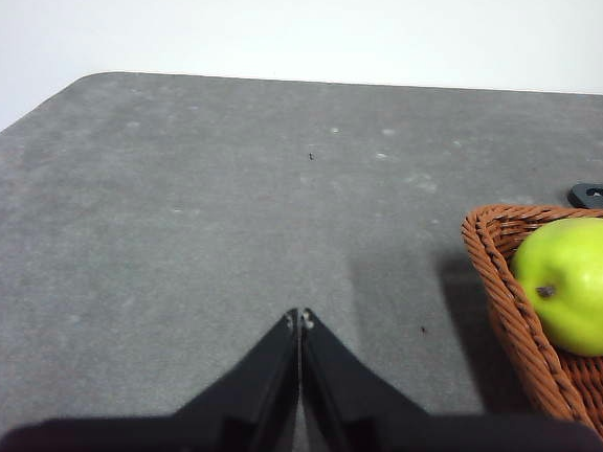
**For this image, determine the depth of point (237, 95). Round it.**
67 centimeters

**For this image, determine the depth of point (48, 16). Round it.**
68 centimeters

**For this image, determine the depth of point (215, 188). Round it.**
44 centimeters

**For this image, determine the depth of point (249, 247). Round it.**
37 centimeters

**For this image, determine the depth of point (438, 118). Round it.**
63 centimeters

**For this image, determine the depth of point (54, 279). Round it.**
32 centimeters

